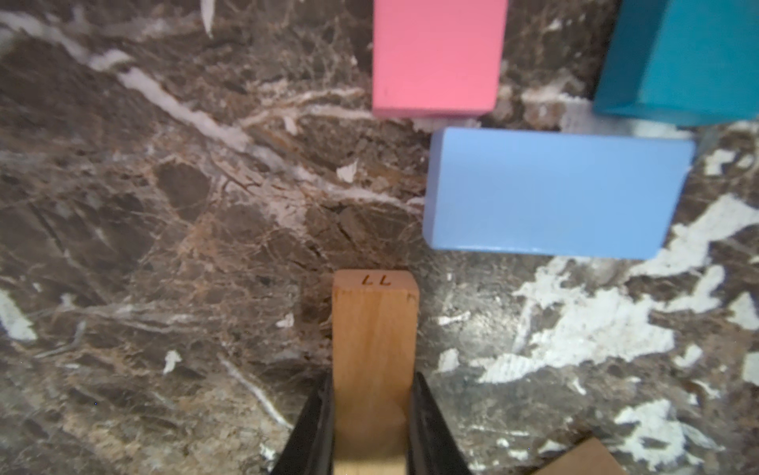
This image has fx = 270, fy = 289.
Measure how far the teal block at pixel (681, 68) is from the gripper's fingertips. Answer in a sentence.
Right now, the teal block at pixel (681, 68) is 11.6 centimeters from the gripper tips.
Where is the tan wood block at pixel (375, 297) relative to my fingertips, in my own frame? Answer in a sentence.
The displacement from the fingertips to the tan wood block at pixel (375, 297) in the end-effector frame is 0.1 centimeters to the right, 4.0 centimeters up and 0.3 centimeters back.
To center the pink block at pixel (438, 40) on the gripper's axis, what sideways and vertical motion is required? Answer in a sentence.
For the TCP to aim directly at the pink block at pixel (438, 40), the required in-plane correction is 1.5 centimeters to the right and 9.8 centimeters up.
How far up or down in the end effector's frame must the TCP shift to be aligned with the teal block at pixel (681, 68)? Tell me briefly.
Move 9.3 centimeters up.
